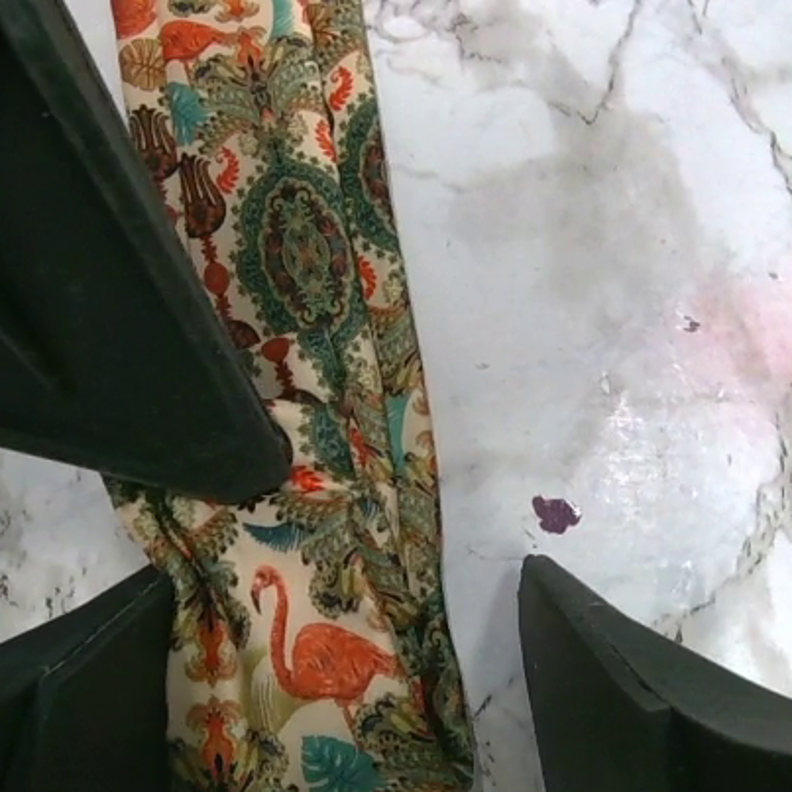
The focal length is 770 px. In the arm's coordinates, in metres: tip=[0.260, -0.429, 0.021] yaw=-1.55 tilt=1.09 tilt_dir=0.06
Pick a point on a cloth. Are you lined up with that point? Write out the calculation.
Cloth: at (317, 706)
Going straight down, the gripper lands at: (357, 578)
Error right in the image ≈ -0.003 m
Error up in the image ≈ -0.022 m
Image right, in the arm's axes = (cos(yaw), sin(yaw)) = (cos(-1.55), sin(-1.55)) = (0.021, -1.000)
Image up, in the arm's axes = (-sin(yaw), cos(yaw)) = (1.000, 0.021)
Move = error right × image right + error up × image up = -0.003 × (0.021, -1.000) + (-0.022) × (1.000, 0.021) = (-0.022, 0.003) m
Target = tip + move = (0.260, -0.429) + (-0.022, 0.003) = (0.238, -0.426) m
Distance to move = √((-0.022)² + 0.003²) = 0.022 m
Lined up (within 0.02 m)? 0.022 ≥ 0.02, so no
